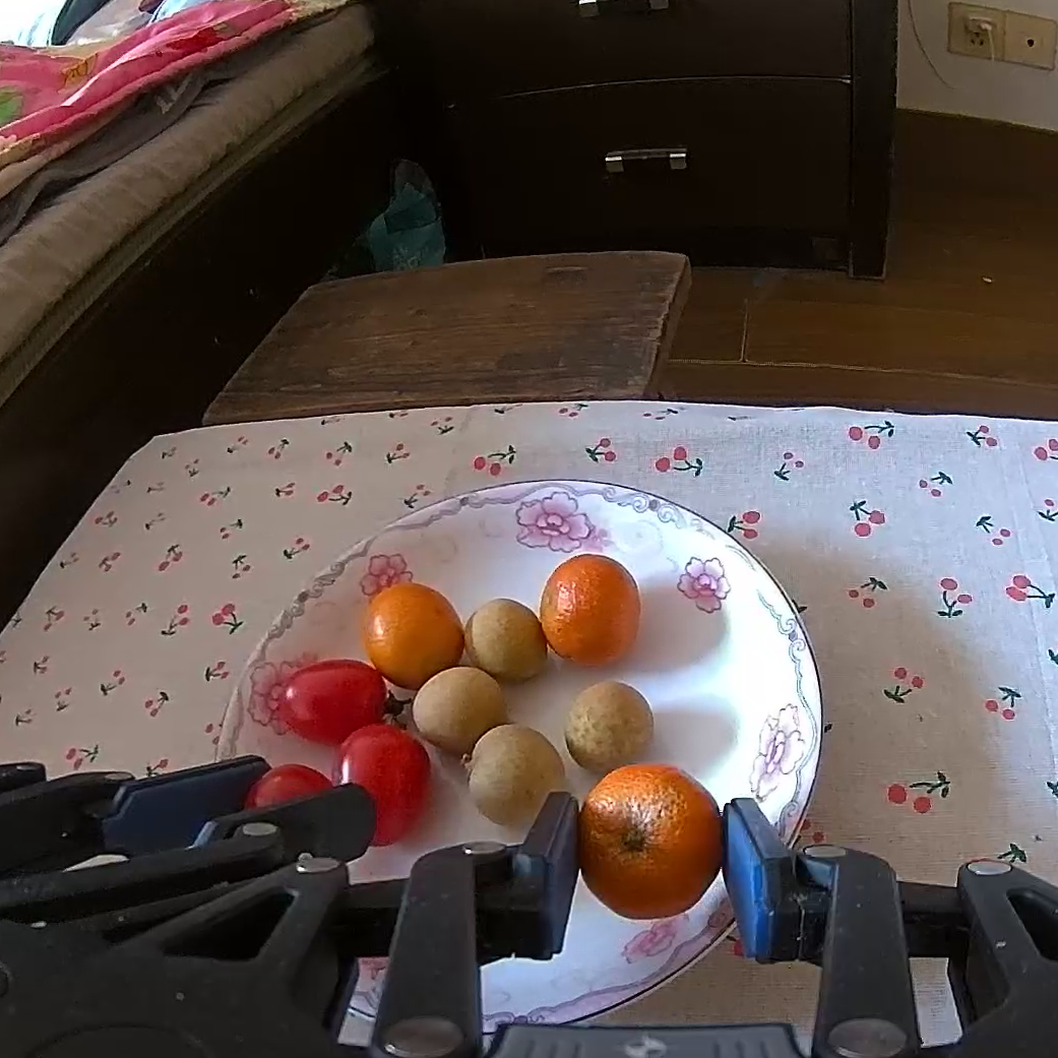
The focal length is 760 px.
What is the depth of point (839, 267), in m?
0.822
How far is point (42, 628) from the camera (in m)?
0.299
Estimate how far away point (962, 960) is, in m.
0.081
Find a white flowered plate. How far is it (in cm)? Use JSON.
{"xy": [724, 668], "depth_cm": 23.2}
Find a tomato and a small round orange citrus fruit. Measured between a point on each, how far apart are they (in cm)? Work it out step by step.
Tomato: at (328, 700), depth ≈ 22.4 cm
Small round orange citrus fruit: at (413, 631), depth ≈ 23.3 cm
Gap across the image ≈ 3.4 cm
Depth gap = 23.3 - 22.4 = 0.9 cm
Total distance = √(gap across the image² + depth gap²) = √(3.4² + 0.9²) = 3.5 cm
